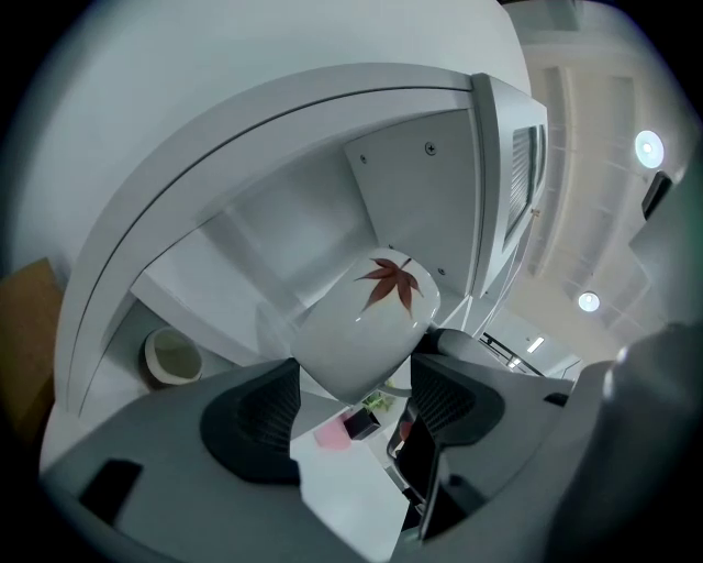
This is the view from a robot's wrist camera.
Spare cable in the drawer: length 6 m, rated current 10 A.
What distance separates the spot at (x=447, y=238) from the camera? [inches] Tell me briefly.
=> I'd say 8.1 inches.
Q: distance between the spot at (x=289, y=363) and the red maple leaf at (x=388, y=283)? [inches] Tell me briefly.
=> approx 2.8 inches
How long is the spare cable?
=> The spare cable is 6 m long.
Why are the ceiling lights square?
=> The two bright ceiling lights at the right are actually round, not square.
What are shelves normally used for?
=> They are used for storing or displaying things.
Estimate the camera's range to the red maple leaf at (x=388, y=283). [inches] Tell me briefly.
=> The depth is 3.9 inches.
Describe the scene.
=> A gripper with dark ridged fingertips holds a glossy white piece of crockery decorated with a leaf, in front of an open pale cabinet. Another pale, round container sits on a shelf to the left. Behind are a white surface, some greenery and a bright ceiling with round lights.
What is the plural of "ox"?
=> The plural of "ox" is "oxen".
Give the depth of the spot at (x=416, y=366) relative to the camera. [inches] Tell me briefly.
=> 3.1 inches, roughly.
